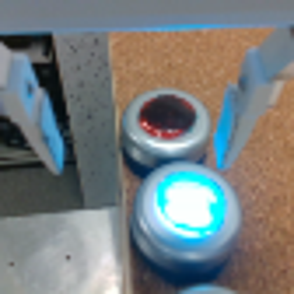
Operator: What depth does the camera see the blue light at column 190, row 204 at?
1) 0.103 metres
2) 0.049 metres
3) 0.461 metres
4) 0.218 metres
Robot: 4)
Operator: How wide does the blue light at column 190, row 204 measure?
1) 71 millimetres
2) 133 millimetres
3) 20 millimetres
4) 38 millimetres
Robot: 4)
